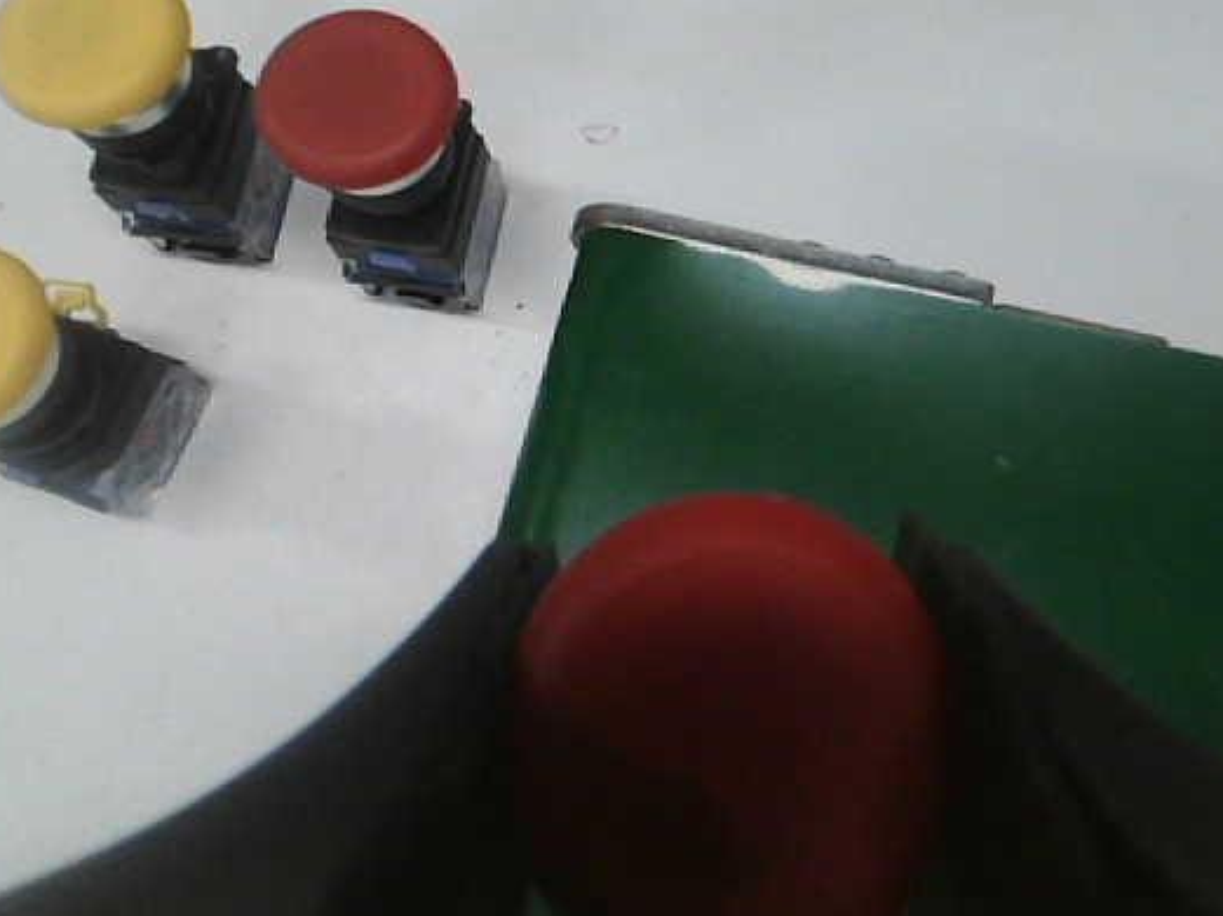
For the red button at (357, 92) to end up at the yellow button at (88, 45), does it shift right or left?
left
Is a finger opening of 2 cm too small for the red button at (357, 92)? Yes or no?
yes
